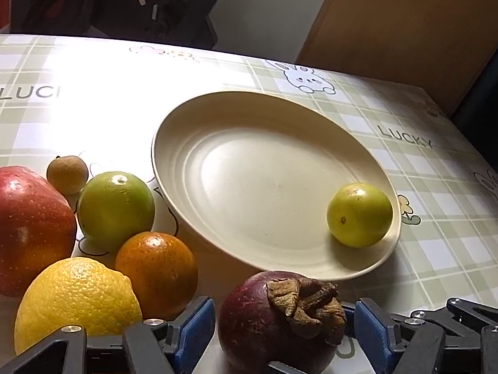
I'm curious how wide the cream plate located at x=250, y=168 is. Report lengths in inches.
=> 7.5
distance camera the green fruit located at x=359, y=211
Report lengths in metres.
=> 0.251
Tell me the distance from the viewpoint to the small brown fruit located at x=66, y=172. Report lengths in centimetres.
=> 20.4
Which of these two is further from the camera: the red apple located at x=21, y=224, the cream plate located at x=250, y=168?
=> cream plate
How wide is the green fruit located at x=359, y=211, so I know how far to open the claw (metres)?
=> 0.045
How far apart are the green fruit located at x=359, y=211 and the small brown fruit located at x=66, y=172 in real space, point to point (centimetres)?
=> 19.2
